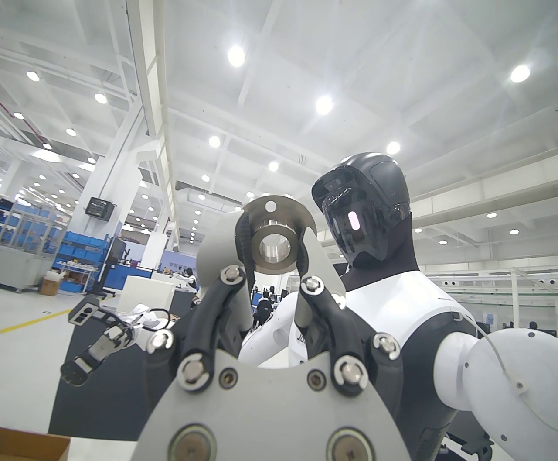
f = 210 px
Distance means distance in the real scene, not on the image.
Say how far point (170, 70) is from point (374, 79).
Around 4.98 m

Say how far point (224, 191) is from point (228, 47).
Around 4.74 m

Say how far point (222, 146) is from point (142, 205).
Around 3.74 m

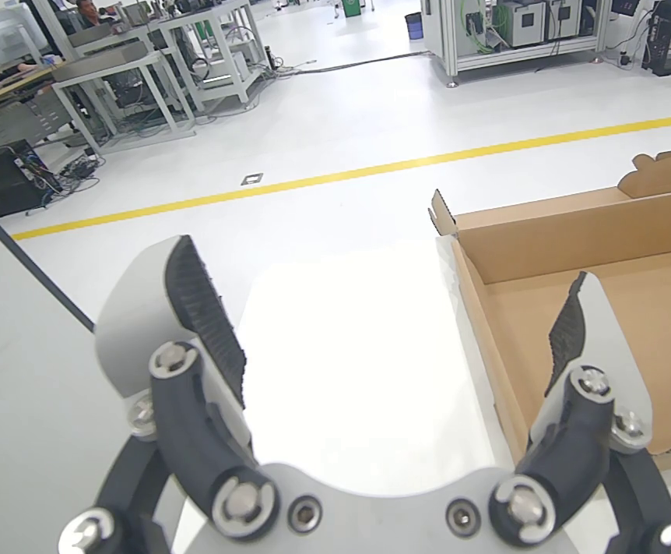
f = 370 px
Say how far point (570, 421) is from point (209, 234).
Around 2.10 m

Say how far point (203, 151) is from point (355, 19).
Around 3.87 m

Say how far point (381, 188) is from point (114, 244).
Around 1.52 m

